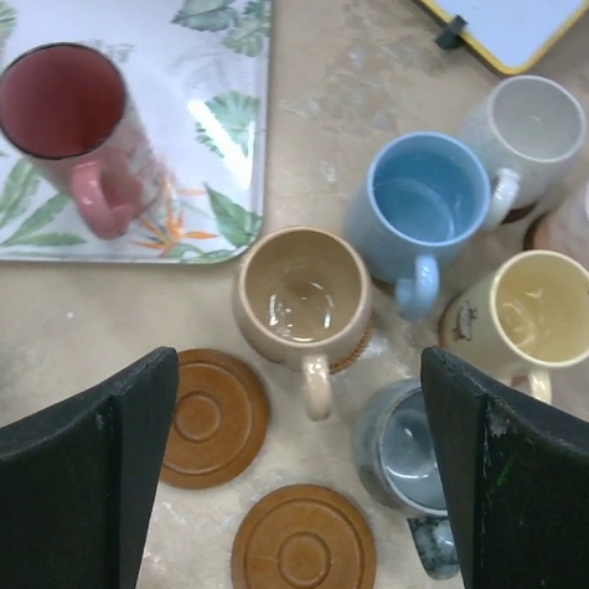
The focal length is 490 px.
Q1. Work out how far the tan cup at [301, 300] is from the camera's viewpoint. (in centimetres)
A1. 41.4 centimetres

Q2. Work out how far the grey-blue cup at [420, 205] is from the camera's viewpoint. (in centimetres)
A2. 43.1 centimetres

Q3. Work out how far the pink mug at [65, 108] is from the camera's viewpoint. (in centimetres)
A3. 37.4 centimetres

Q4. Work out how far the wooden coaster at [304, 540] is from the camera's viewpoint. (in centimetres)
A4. 36.8 centimetres

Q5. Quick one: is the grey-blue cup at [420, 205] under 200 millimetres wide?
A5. yes

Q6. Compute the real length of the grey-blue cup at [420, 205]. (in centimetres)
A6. 12.1 centimetres

